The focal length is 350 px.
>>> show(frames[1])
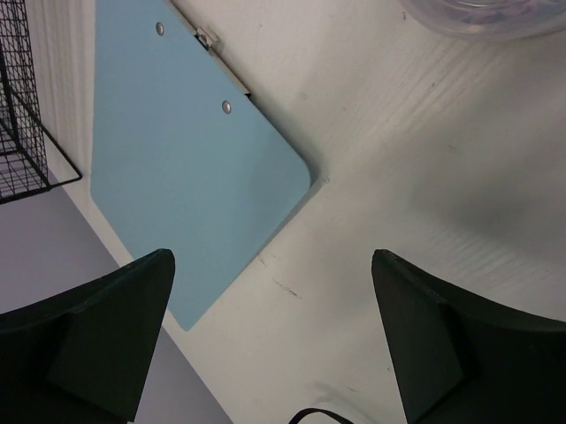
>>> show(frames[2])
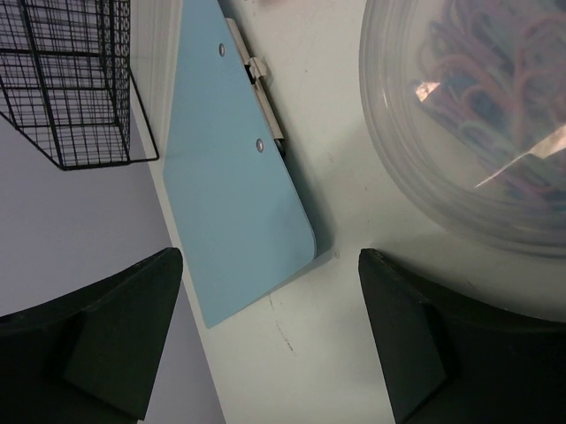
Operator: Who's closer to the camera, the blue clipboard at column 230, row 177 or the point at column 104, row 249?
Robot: the blue clipboard at column 230, row 177
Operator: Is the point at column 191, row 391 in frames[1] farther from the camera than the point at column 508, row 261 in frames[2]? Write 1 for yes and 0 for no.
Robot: 1
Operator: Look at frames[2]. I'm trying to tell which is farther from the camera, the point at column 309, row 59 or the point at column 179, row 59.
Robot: the point at column 179, row 59
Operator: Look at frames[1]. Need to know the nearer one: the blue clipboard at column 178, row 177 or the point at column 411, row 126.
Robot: the point at column 411, row 126
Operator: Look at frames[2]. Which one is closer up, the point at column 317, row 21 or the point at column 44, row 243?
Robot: the point at column 317, row 21
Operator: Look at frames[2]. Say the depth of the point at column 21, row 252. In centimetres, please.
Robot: 47.1 cm
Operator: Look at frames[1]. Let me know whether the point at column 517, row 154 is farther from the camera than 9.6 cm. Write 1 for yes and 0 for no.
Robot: 1
